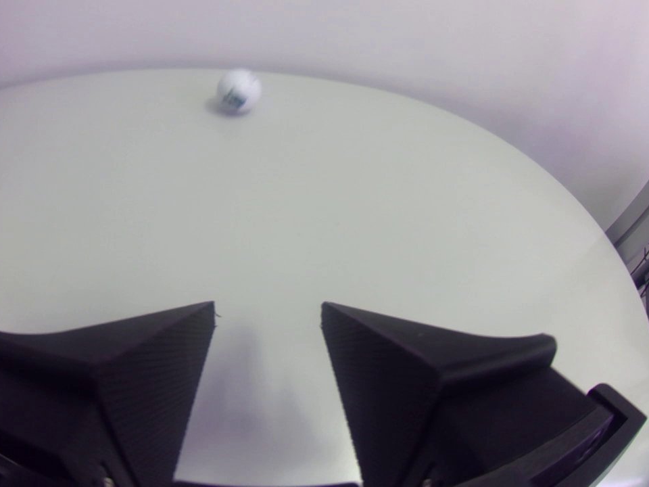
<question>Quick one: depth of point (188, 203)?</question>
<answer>20.1 cm</answer>
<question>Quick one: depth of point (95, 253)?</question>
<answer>16.1 cm</answer>
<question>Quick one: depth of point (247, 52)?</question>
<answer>32.7 cm</answer>
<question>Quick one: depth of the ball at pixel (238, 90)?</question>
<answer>26.1 cm</answer>
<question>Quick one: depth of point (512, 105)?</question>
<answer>39.4 cm</answer>
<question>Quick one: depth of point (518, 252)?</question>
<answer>24.8 cm</answer>
